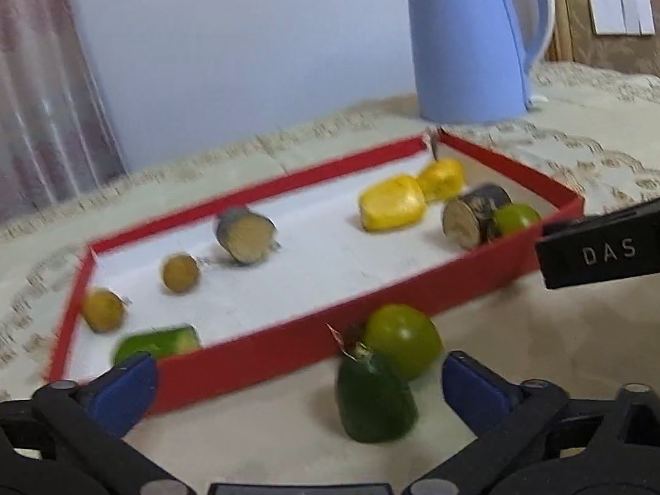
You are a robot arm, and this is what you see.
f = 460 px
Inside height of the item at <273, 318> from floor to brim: 3 centimeters
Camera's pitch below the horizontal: 28 deg
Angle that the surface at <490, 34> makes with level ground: 85 deg
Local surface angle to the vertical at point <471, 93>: 8 deg
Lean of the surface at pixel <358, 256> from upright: 88 deg
